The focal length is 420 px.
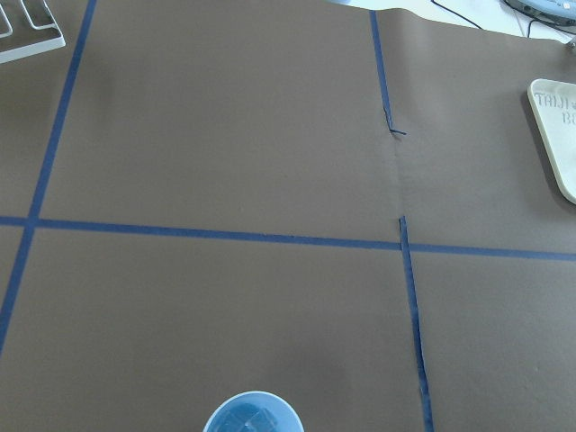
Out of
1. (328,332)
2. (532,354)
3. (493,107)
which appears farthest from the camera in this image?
(493,107)

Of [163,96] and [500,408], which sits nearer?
[500,408]

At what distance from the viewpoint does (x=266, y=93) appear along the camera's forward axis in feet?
1.78

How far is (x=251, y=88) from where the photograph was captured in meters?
0.54

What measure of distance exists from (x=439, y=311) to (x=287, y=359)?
0.594 feet

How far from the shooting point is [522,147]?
0.60 metres

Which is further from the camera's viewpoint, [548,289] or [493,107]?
[493,107]

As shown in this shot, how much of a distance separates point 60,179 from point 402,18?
54.4 centimetres

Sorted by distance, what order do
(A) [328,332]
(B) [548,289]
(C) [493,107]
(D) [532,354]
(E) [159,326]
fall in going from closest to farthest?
(E) [159,326] < (A) [328,332] < (D) [532,354] < (B) [548,289] < (C) [493,107]

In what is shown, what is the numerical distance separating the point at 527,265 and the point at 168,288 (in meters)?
0.43

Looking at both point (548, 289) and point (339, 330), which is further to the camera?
point (548, 289)

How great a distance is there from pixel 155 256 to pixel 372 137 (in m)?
0.31

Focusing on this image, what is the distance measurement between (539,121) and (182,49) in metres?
0.52

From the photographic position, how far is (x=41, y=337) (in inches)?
14.77

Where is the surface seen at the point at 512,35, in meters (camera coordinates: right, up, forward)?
(0.377, 0.308, 0.702)

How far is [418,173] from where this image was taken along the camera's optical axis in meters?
0.54

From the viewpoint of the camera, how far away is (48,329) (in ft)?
1.24

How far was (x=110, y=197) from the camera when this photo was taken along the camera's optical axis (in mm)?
442

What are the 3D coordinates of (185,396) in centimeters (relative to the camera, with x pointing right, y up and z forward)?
(-9.3, -16.2, 38.0)

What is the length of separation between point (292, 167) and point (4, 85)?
1.118 feet

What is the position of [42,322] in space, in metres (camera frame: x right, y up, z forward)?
(-0.224, -0.095, 0.380)

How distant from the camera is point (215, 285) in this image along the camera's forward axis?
1.400 ft

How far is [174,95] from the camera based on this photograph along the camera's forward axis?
0.51 metres
